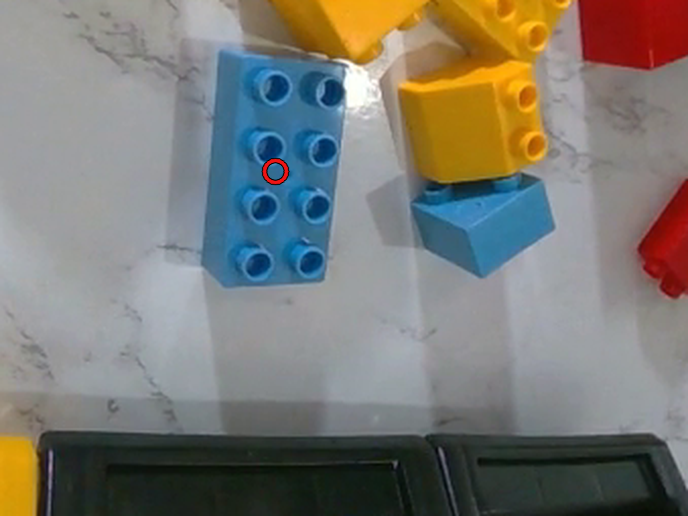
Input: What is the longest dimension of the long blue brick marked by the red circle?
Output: 2.5 inches.
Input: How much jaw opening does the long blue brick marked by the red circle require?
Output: 1.4 inches.
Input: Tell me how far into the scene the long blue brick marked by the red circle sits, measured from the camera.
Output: 8.5 inches.
